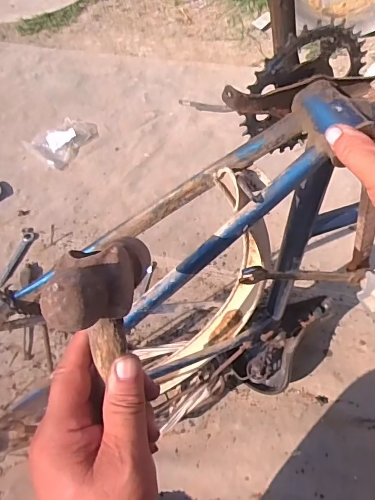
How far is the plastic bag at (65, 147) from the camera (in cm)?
120.7
